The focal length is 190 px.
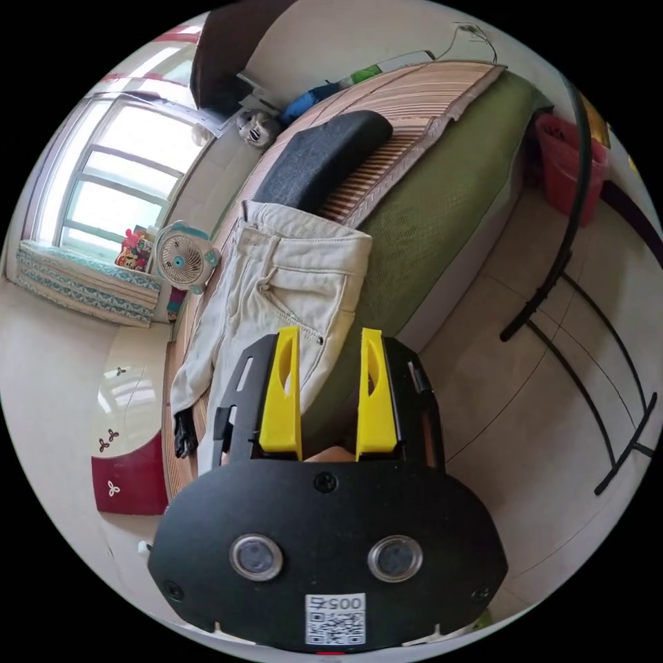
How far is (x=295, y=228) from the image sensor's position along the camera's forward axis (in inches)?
9.74

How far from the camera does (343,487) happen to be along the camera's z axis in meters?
0.044

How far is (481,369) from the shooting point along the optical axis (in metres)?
0.546

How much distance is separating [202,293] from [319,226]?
36.03 inches

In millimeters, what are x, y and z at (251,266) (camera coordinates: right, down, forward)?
(-145, -121, 309)

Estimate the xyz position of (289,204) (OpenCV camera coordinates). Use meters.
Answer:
(-0.077, -0.226, 0.286)

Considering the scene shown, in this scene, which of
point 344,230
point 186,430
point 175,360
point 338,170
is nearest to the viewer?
point 344,230

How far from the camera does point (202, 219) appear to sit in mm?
1442

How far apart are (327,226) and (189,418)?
853 mm

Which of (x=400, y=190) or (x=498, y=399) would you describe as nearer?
(x=400, y=190)

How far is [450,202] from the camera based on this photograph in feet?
0.689

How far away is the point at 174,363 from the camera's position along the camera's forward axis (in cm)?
144.5

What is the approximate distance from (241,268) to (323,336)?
23.4 cm

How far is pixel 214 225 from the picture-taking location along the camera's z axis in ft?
5.031

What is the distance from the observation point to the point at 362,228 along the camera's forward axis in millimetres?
239

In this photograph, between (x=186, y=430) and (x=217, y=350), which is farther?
(x=186, y=430)

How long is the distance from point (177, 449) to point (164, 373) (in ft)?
4.120

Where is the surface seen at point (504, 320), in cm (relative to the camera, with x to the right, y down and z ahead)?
(59.0, -5.0, 51.3)

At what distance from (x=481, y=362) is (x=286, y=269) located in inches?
26.40

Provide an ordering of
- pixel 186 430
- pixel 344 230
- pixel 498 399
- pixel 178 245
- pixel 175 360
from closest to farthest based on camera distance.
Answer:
1. pixel 344 230
2. pixel 498 399
3. pixel 186 430
4. pixel 178 245
5. pixel 175 360

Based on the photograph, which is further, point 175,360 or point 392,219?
point 175,360

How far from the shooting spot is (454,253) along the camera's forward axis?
0.832 ft

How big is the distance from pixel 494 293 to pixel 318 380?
70.5 cm
